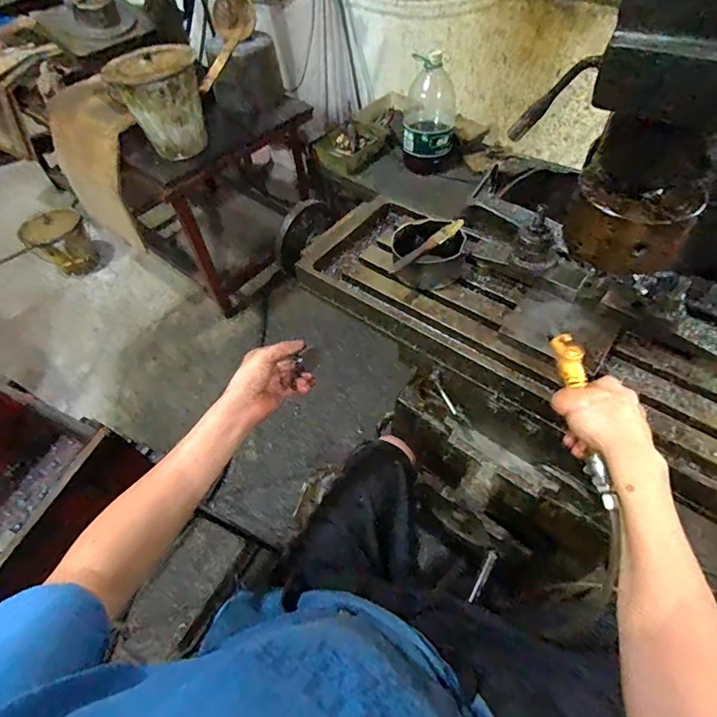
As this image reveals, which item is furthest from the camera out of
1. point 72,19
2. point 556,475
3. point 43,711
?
point 72,19

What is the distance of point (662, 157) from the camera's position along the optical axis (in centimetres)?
42.2

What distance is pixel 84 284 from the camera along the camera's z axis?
6.707ft

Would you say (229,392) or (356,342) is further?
(356,342)

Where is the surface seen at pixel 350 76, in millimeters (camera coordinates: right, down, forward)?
(-40, -1306, 2018)

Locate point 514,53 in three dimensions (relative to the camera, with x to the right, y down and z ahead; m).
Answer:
(0.552, -1.079, 1.539)

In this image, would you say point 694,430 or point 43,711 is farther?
point 694,430

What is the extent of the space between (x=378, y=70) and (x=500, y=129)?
2.093ft

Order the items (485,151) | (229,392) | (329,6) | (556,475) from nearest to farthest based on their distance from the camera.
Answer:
1. (229,392)
2. (556,475)
3. (485,151)
4. (329,6)

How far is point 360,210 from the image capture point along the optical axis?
0.829 metres

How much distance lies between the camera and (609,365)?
58.3 cm

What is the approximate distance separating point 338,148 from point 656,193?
1.447 meters

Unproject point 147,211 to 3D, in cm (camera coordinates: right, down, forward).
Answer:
(-100.5, -69.9, 209.2)

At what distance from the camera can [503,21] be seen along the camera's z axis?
4.940 ft

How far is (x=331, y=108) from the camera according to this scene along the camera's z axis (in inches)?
83.46

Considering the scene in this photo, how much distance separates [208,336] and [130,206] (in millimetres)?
756

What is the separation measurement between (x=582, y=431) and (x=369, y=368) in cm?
115.2

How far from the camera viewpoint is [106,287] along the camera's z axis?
2051mm

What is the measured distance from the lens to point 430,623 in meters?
0.609

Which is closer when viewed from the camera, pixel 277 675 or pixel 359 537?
pixel 277 675

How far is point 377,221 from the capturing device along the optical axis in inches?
32.06

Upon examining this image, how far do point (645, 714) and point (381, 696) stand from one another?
0.177 m

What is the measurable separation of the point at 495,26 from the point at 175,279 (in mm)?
1581
